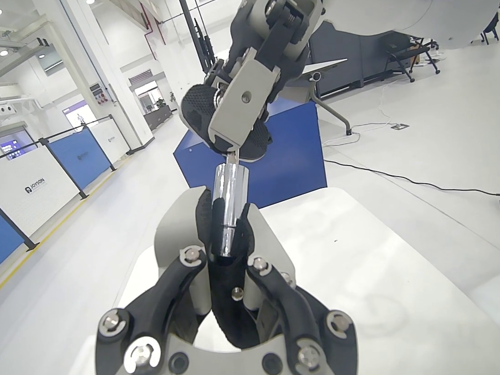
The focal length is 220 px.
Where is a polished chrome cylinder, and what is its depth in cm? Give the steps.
Position in the image: (231, 178)
Opposite edges: (213, 204), (243, 206)
Size in pixels = sqrt((243 - 213)^2 + (206 - 204)^2) = 30 px
Physical size ≈ 1.7 cm
Distance from the camera = focal length * physical size / size in pixels = 220 * 1.7 / 30 = 12.5 cm
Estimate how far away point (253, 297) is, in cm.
8.9
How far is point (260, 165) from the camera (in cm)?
62.6
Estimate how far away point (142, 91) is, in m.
6.691
